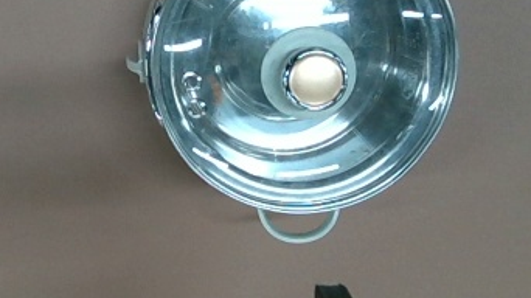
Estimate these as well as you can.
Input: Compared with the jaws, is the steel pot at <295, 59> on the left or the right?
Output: That's right.
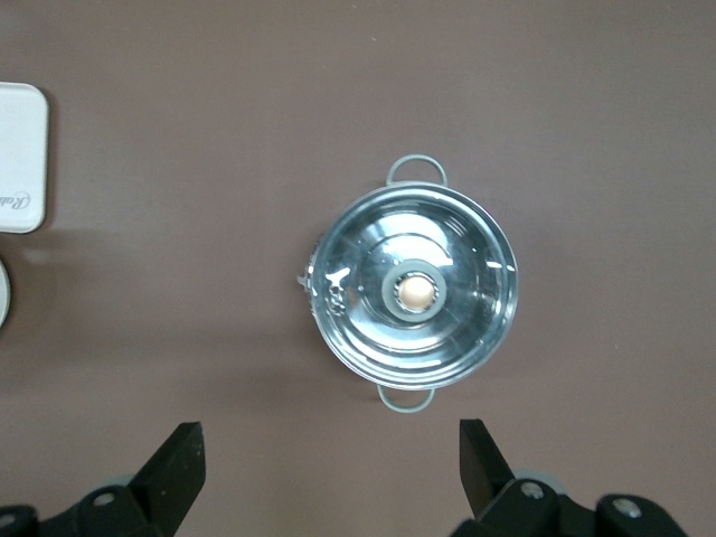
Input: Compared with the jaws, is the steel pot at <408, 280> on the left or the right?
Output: That's right.
